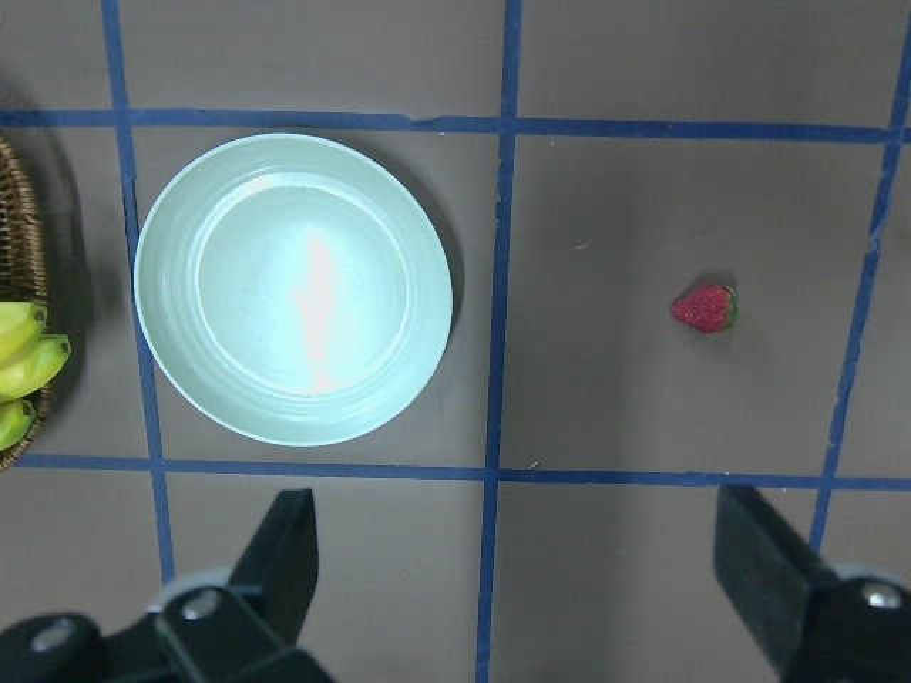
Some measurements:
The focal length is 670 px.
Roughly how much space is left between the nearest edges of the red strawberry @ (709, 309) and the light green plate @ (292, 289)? 5.5in
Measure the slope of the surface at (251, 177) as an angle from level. 23 deg
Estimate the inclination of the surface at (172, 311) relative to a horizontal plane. 29 deg
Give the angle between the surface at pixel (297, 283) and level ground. 1 deg
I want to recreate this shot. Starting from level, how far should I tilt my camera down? 74 deg
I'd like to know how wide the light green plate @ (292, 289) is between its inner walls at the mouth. 7.2in
